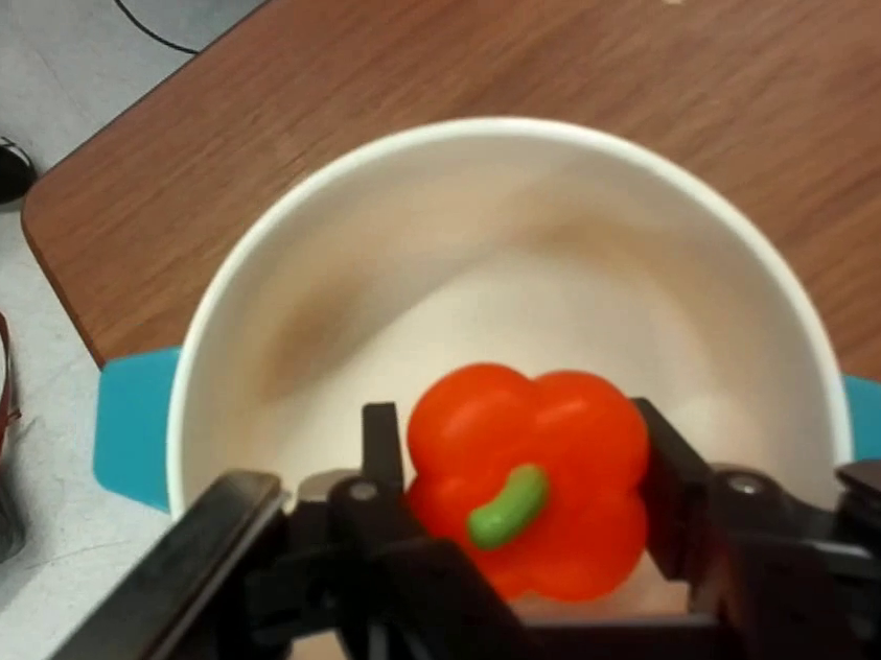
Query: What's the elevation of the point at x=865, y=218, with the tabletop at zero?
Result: 0.0 centimeters.
